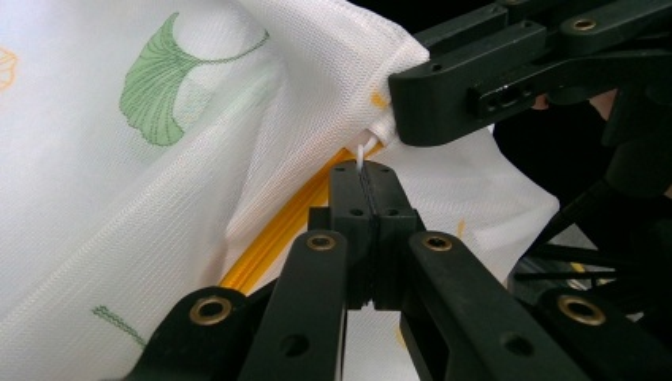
how far apart the surface at (335, 272) and the surface at (382, 253)
Give it in inches. Leave out the unit.
0.8
Find the real distance, not the image one, between the surface at (232, 326) and the surface at (633, 180). Give it in inches. Leave out the unit.
7.8
please estimate depth for the surface at (444, 86)
Give it in inches. Leave out the unit.
4.8
Which lies at a shorter distance from the camera: the surface at (633, 180) or the surface at (232, 326)?
surface at (232, 326)
Need to know the nearer one: the surface at (482, 81) or the surface at (382, 253).
surface at (382, 253)
distance camera the surface at (255, 130)
Give it in inches. Leave out the unit.
5.1
What's the distance from my viewpoint to the surface at (335, 272), in inches? Leave out the unit.
2.5
